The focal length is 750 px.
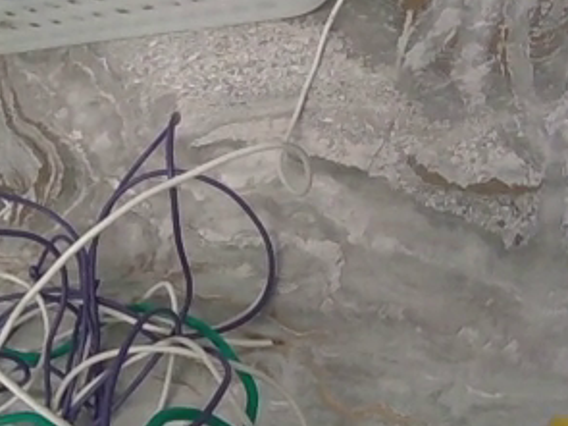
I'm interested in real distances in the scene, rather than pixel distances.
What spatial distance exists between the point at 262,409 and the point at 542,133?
0.380 ft

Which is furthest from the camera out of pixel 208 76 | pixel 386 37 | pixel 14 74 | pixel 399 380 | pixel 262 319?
pixel 14 74

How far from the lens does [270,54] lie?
0.276 meters

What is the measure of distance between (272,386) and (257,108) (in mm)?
98

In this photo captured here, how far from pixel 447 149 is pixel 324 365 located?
0.249 ft

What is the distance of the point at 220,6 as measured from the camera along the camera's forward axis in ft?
0.852

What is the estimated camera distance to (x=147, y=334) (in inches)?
9.81

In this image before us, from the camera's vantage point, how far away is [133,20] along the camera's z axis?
0.275m

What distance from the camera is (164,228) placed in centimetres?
26.4

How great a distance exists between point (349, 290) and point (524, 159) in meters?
0.064

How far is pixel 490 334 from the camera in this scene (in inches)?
8.30

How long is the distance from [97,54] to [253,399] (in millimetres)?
164

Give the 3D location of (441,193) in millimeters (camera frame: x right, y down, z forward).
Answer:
(47, -6, 231)

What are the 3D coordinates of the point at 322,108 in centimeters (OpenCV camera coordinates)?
(1.3, -3.6, 25.9)

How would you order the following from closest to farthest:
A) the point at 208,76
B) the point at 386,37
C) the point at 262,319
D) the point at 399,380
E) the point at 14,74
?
1. the point at 399,380
2. the point at 262,319
3. the point at 386,37
4. the point at 208,76
5. the point at 14,74

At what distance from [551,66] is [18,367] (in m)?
0.203

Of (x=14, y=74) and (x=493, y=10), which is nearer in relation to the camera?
(x=493, y=10)

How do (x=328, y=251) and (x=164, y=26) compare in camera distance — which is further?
(x=164, y=26)

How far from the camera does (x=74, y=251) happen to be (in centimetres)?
25.9

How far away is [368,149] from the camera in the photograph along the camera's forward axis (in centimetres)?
24.6

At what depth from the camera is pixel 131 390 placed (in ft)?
0.797

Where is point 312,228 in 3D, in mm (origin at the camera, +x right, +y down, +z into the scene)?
(9, 5, 243)

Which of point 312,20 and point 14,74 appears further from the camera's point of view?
point 14,74
